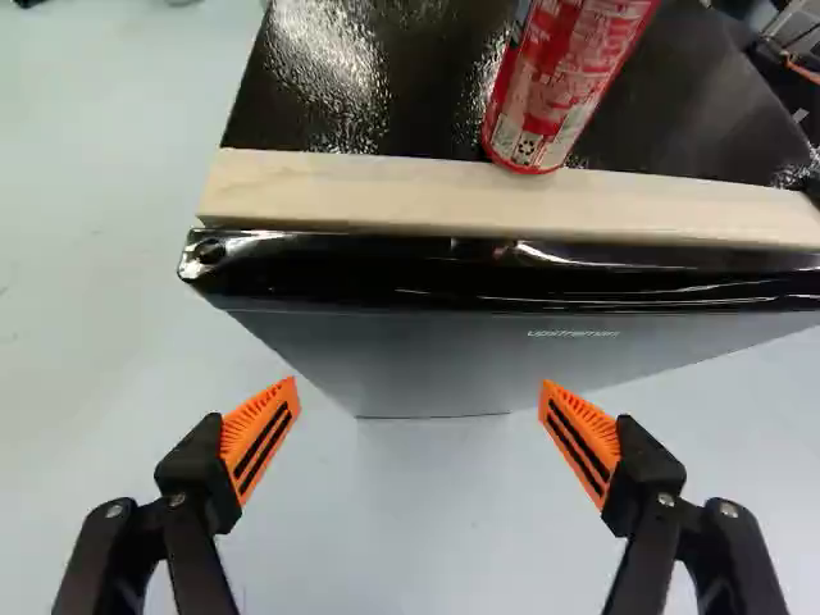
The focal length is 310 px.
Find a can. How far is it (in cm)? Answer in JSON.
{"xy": [565, 91], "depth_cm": 14.7}
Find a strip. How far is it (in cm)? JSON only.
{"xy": [385, 191], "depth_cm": 19.0}
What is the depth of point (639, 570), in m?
0.082
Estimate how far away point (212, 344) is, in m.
0.889
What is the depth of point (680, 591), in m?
0.778
